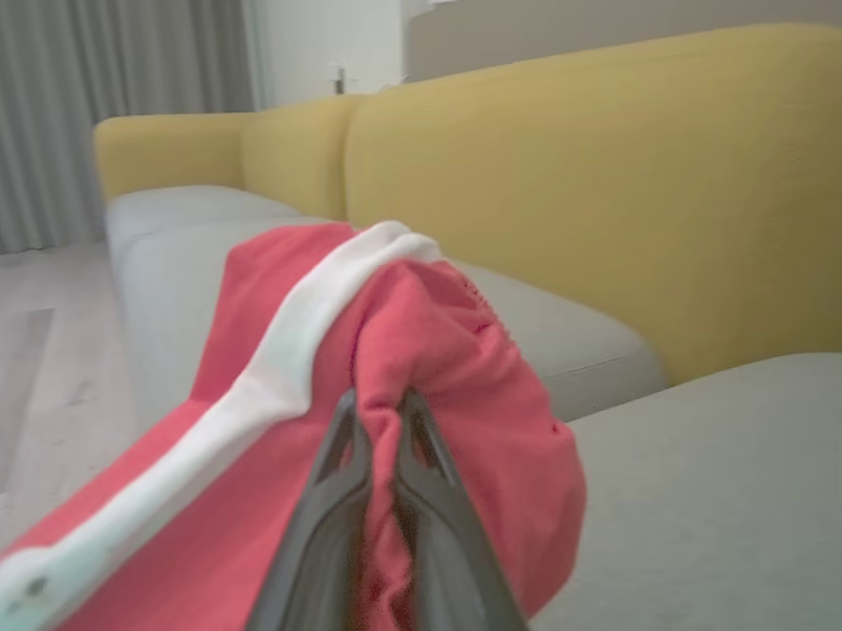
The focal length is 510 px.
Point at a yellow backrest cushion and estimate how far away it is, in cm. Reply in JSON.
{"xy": [669, 174], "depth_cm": 59.8}
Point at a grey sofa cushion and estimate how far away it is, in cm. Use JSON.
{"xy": [819, 517], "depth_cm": 25.5}
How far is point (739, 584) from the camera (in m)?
0.22
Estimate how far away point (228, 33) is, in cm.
301.1
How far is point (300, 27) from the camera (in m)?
2.28
